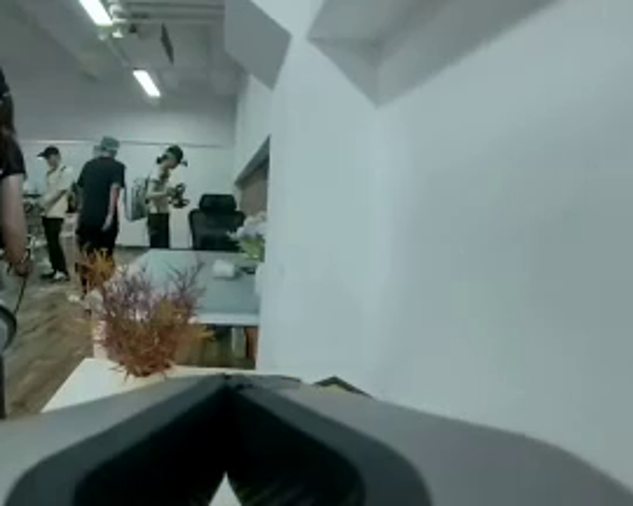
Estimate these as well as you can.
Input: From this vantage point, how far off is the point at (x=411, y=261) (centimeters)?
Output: 62.4cm.
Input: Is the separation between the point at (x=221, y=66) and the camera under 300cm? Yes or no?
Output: No.
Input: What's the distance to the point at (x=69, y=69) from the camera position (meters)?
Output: 3.371m.
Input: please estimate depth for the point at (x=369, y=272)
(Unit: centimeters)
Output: 77.5cm.
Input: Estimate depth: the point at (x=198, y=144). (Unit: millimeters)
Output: 4159mm.
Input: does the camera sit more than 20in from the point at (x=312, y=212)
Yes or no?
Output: Yes.
